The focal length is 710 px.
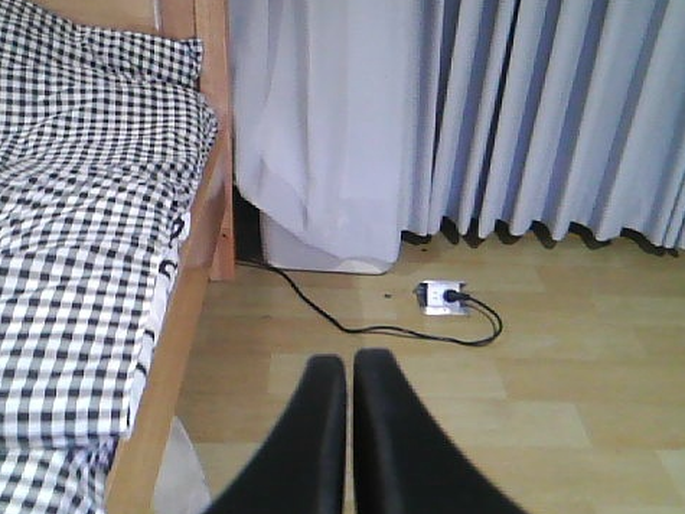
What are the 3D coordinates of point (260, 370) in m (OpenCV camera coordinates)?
(-0.171, 0.236, 1.507)

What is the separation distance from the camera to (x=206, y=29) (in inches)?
56.50

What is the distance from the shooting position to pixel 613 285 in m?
1.858

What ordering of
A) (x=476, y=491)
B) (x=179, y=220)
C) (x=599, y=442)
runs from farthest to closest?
(x=599, y=442), (x=179, y=220), (x=476, y=491)

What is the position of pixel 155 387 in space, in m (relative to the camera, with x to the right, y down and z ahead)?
(-0.240, 0.167, 0.927)

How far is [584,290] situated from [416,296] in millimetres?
438

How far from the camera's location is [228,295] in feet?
5.664

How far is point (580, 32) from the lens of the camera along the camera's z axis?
5.531ft

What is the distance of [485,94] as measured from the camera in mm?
1740

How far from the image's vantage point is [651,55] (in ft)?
5.613

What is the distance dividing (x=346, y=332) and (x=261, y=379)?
0.785 feet

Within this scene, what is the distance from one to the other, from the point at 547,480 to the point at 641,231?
0.960 meters

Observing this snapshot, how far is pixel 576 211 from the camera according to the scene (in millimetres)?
1977

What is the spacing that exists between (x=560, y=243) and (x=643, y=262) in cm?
22.2

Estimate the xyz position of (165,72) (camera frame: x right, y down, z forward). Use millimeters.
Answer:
(-354, -368, 1418)

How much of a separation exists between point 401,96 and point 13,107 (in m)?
0.801

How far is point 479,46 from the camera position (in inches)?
67.31

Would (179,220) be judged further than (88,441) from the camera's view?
Yes

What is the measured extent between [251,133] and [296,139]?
10.2 cm

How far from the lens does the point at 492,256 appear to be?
1.938 meters

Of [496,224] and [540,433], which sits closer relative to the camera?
[540,433]

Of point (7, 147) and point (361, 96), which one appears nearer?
point (7, 147)

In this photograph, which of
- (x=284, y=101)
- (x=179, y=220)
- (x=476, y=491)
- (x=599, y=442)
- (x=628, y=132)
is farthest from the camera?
(x=628, y=132)
